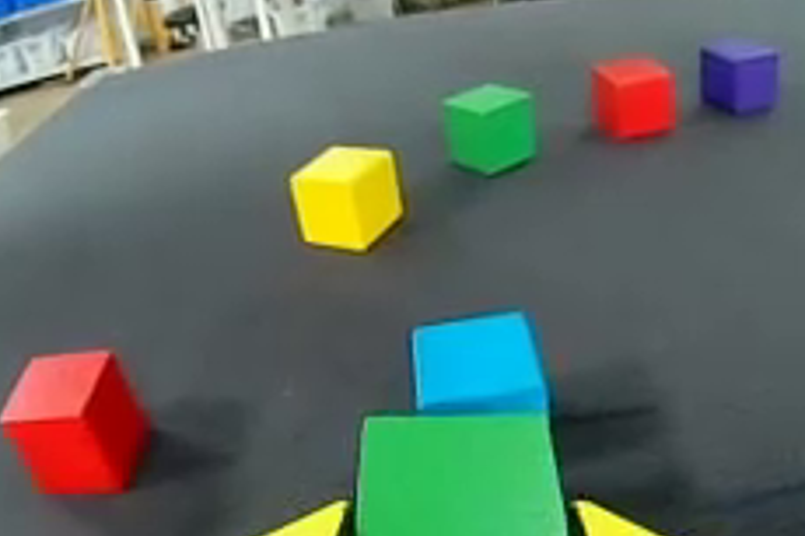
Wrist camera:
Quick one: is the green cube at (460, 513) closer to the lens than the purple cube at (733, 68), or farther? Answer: closer
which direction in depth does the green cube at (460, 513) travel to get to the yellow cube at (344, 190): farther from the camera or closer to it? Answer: farther
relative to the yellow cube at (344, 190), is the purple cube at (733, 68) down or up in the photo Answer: up
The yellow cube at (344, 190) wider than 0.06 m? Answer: No.
